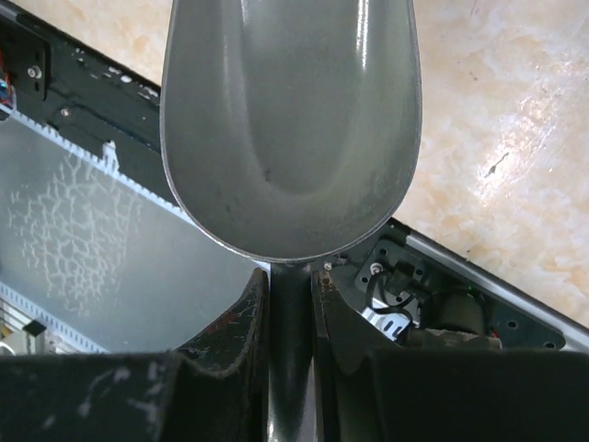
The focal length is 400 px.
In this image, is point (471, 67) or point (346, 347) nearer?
point (346, 347)

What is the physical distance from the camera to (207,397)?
0.151 ft

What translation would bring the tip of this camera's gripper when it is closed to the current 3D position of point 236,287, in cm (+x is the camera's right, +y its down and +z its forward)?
(-7.2, 6.1, 34.6)

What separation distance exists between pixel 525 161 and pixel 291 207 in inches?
9.88

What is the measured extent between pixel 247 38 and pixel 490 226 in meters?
0.28

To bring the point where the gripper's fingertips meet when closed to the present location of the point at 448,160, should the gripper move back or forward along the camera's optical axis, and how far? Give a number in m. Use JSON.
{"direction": "forward", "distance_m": 0.189}

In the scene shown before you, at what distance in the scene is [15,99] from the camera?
49.6 cm

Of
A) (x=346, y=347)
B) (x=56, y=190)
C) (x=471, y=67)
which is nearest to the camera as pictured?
(x=346, y=347)

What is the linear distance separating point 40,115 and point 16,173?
119 millimetres

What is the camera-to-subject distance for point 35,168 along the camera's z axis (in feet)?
1.77

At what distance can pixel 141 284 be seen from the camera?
560mm

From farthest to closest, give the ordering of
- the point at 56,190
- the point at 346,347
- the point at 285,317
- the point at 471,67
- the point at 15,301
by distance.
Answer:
the point at 15,301
the point at 56,190
the point at 471,67
the point at 285,317
the point at 346,347

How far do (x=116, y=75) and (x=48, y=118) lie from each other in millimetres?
126

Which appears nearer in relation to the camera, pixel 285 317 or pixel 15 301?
pixel 285 317

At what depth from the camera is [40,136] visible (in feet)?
1.67

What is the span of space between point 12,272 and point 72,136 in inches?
13.24

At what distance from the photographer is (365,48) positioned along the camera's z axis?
0.15 metres

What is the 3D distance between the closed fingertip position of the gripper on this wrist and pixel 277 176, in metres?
0.04

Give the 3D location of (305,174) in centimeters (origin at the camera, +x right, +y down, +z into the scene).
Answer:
(0.4, -1.8, 15.7)

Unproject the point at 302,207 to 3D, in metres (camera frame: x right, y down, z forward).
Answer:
(0.003, -0.005, 0.154)

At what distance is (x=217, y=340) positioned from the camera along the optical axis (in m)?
0.08

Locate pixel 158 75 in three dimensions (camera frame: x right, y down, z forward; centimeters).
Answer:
(-13.8, -14.8, 40.9)

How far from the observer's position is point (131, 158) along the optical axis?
0.46 meters

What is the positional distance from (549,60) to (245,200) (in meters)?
0.26

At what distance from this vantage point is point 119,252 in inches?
21.58

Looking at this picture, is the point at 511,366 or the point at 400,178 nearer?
the point at 511,366

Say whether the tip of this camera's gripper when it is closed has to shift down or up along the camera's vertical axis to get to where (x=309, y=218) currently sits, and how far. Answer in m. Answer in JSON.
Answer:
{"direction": "up", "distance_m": 0.022}
